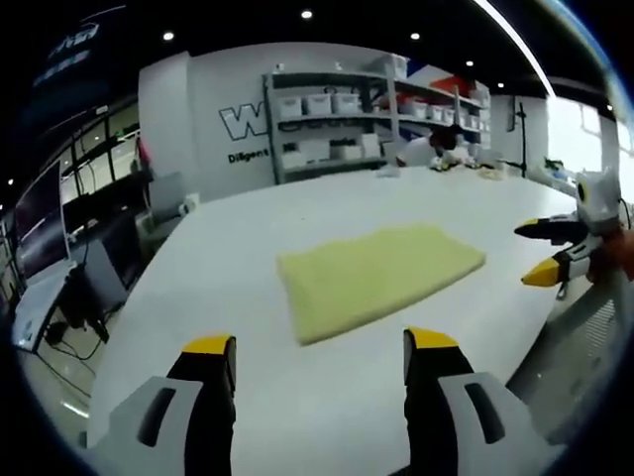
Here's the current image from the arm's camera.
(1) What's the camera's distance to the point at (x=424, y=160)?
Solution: It's about 153.0cm away.
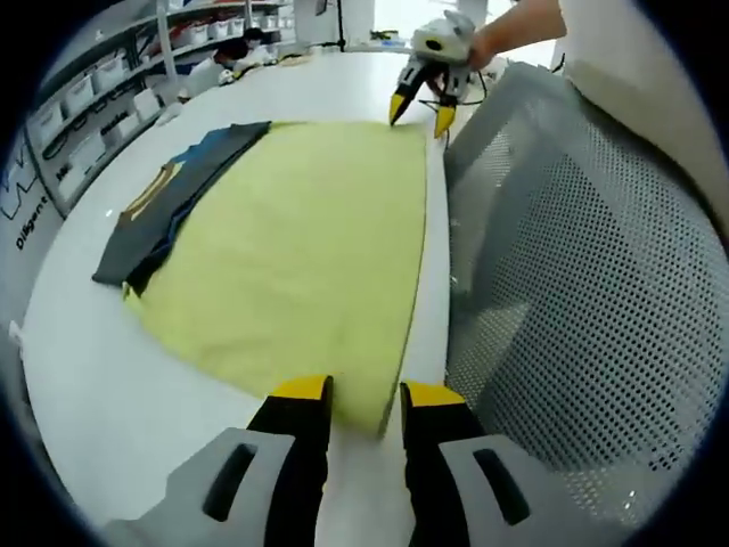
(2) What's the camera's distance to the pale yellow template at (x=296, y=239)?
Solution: It's about 18.9cm away.
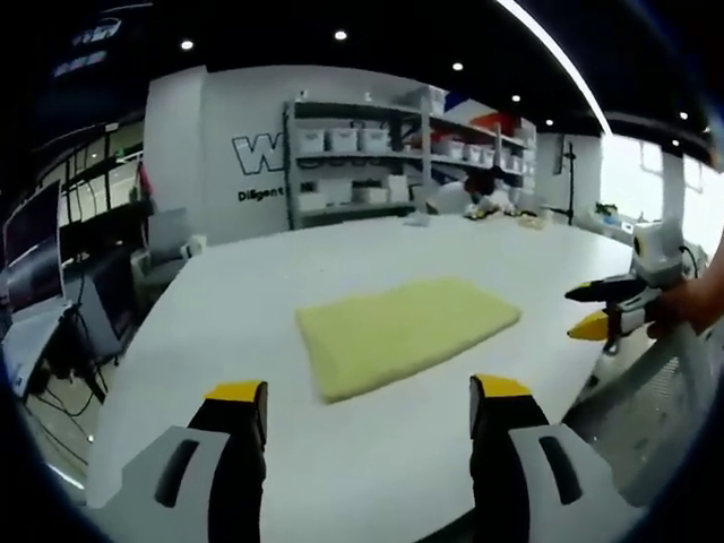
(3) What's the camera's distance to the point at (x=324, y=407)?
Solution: It's about 23.9cm away.
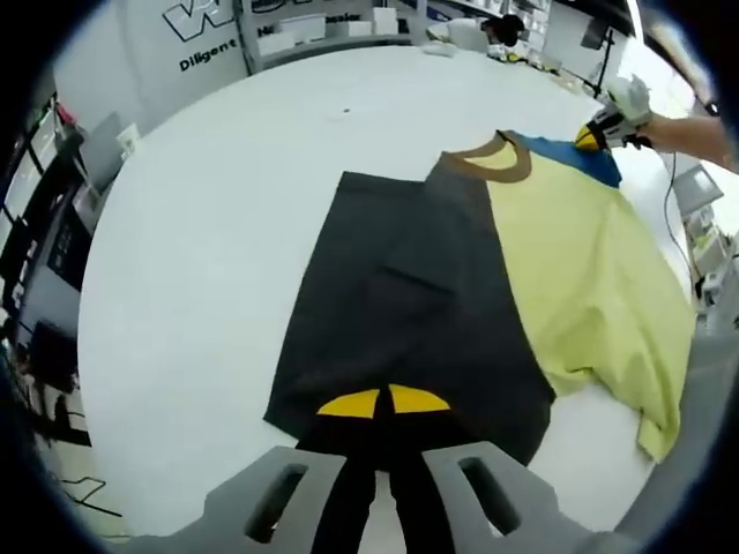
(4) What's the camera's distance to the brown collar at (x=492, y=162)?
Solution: It's about 21.6cm away.
